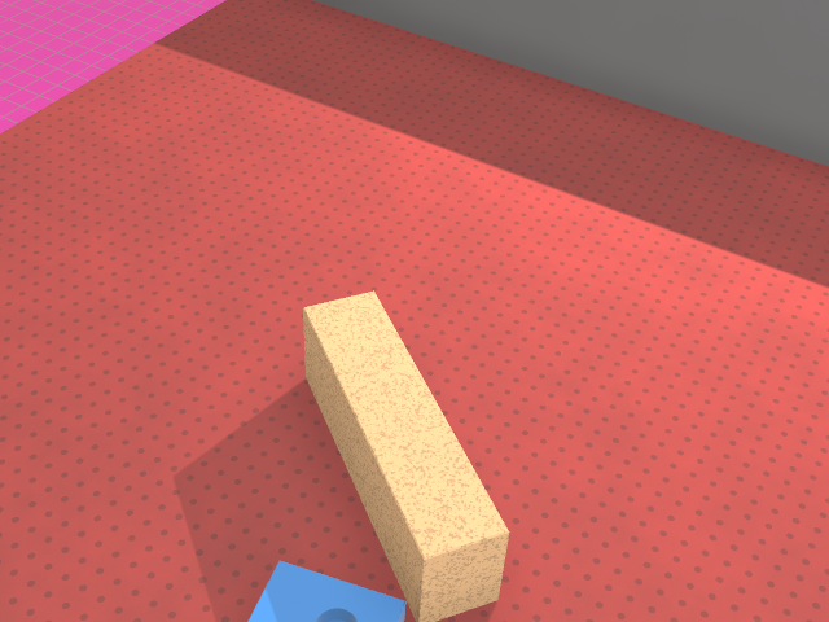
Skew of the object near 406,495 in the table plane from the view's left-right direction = 68°
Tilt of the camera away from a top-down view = 48°
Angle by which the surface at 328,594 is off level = 0°
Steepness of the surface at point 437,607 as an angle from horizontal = 90°
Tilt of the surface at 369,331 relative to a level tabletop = 0°
